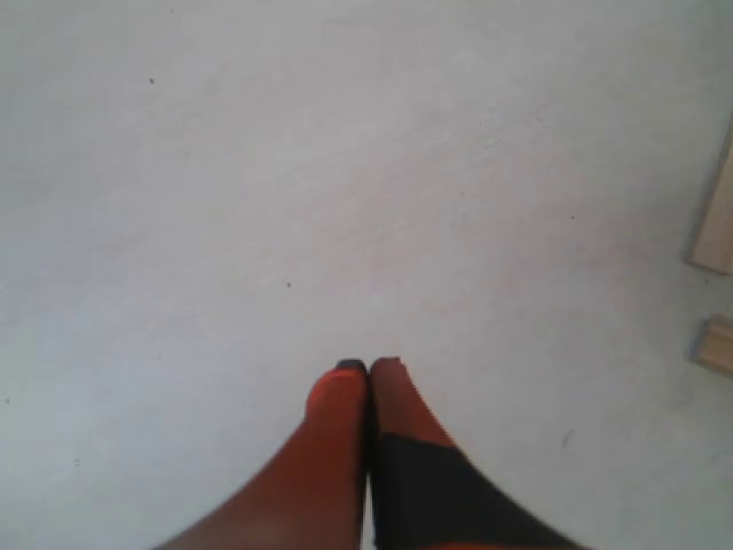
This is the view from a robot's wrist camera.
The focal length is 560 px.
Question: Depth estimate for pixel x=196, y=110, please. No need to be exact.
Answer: 10 inches

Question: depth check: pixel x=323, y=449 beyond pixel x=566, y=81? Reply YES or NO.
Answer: NO

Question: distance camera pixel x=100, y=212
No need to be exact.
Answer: 10 inches

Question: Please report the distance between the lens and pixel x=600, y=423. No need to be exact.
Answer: 9 inches

